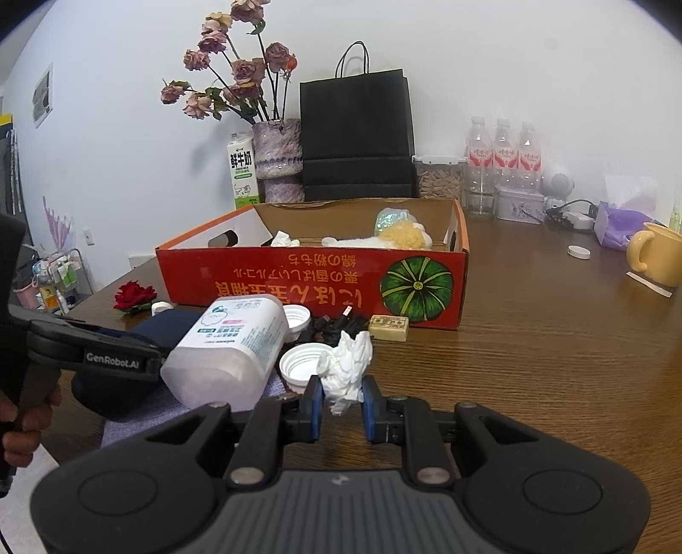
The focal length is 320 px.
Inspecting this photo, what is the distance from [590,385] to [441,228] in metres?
0.306

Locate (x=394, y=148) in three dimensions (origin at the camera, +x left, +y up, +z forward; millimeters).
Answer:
(-110, 336, 601)

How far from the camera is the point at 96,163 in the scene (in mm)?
1006

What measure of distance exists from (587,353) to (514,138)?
23.68 inches

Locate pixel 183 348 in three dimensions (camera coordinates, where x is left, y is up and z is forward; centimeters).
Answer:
(10.2, -2.6, 18.5)

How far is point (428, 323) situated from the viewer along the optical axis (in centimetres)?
25.9

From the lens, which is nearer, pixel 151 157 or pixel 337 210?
pixel 337 210

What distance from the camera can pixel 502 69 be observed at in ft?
1.671

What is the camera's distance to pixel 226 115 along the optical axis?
2.559ft

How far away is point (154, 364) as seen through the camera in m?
0.168

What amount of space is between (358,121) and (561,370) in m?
0.618

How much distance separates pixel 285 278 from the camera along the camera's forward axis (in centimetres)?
27.7

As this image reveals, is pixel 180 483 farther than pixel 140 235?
No

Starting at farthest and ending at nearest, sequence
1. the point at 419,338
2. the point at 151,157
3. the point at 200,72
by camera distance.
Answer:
the point at 151,157 → the point at 200,72 → the point at 419,338

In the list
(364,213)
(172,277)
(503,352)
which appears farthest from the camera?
(364,213)

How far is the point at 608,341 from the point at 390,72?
617 mm

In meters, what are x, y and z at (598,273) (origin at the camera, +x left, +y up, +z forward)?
(-0.356, 0.048, 0.333)

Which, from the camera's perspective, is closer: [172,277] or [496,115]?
[172,277]

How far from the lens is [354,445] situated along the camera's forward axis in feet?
0.553

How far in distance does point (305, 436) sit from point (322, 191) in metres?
0.685

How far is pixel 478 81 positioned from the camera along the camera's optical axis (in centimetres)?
54.8

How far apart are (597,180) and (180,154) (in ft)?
4.089

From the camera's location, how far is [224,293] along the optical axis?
12.18 inches
